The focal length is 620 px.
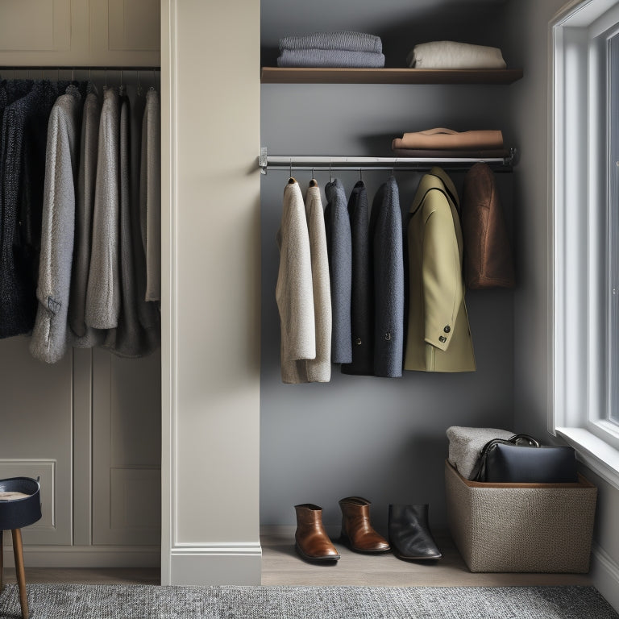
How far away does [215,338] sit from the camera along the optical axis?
2.16 metres

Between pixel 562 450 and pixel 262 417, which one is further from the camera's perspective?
pixel 262 417

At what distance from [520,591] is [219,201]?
1665mm

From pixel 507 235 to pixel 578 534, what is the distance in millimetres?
1109

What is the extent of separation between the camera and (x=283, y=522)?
8.54 ft

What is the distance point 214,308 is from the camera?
85.0 inches

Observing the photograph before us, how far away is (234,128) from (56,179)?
63 centimetres

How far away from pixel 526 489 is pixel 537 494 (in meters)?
0.04

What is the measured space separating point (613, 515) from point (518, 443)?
42 cm

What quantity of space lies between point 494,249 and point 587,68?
2.31ft

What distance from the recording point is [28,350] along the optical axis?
2.36 metres

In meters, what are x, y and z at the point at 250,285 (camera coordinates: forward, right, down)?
(2.17, -0.21, -0.08)

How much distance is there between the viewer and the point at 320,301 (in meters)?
2.17

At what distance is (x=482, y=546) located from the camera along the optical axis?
2.16 metres

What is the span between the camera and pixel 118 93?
7.61 ft

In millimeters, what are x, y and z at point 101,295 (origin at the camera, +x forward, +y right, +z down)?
(2094, -706, -48)

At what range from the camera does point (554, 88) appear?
2.20 metres

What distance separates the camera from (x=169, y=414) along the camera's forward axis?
2.12 meters

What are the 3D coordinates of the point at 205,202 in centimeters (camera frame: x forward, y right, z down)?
(214, -36, -37)

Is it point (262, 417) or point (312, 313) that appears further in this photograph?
point (262, 417)

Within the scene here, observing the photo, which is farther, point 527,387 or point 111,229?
point 527,387
